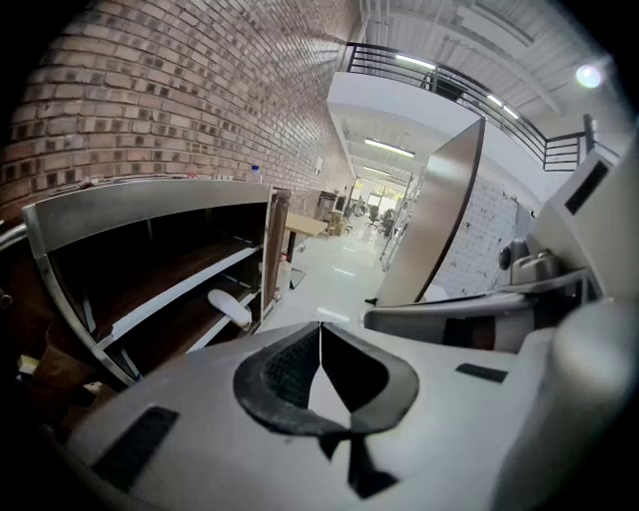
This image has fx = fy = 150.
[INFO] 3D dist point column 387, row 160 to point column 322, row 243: 3.11 m
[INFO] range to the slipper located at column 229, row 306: 0.67 m
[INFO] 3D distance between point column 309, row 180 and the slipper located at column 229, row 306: 2.25 m
